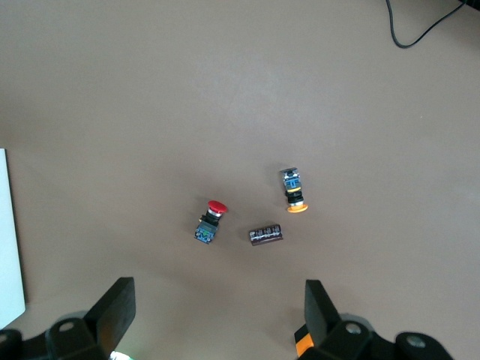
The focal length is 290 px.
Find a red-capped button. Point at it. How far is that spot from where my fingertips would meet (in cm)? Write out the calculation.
Where the fingertips would meet: at (222, 286), depth: about 16.4 cm
Red-capped button: at (215, 206), depth: about 54.5 cm
Forward = object depth - fingertip depth = 54.5 - 16.4 = 38.1 cm
Right of the fingertips: about -3.8 cm
Down from the fingertips: about -1.2 cm
Total distance = sqrt(forward^2 + right^2 + down^2) = sqrt(38.1^2 + (-3.8)^2 + (-1.2)^2) = 38.3 cm
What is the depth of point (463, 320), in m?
0.58
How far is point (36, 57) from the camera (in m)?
0.55
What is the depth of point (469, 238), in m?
0.56
